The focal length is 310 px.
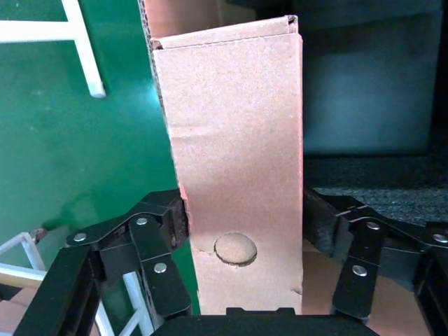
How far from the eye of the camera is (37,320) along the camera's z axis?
7.5cm

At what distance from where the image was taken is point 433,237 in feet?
0.357

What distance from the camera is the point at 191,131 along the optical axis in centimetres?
12.7

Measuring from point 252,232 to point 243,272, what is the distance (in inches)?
0.91

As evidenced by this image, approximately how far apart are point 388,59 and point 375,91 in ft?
0.127

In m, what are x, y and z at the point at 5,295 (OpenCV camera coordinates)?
(-1.029, 0.602, 1.396)

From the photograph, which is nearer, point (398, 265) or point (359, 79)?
point (398, 265)

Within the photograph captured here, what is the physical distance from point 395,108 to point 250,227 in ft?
1.115

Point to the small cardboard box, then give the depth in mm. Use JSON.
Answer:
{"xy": [236, 155], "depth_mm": 127}

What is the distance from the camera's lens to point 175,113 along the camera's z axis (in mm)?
125

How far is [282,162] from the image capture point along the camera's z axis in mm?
125

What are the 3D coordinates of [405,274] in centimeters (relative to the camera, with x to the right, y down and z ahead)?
(6.5, 3.8, 10.9)

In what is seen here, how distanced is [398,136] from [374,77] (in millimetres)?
84

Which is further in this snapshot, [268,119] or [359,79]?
[359,79]

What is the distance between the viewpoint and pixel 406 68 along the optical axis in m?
0.373

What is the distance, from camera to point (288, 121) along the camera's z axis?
11.8 cm

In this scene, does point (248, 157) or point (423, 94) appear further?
point (423, 94)

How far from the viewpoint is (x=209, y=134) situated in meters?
0.126
